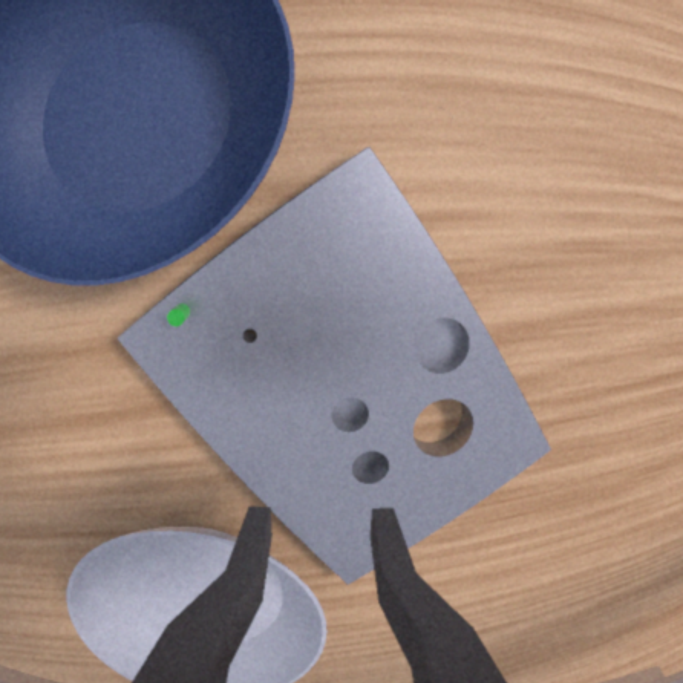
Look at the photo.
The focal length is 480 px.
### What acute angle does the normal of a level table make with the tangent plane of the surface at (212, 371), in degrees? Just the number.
90

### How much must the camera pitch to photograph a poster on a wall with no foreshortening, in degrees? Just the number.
74

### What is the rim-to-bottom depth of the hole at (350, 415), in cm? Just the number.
0.9

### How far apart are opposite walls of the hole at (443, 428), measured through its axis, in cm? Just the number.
2.6

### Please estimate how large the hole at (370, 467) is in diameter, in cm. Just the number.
1.5

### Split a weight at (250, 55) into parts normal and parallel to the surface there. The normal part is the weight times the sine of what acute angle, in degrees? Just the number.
44

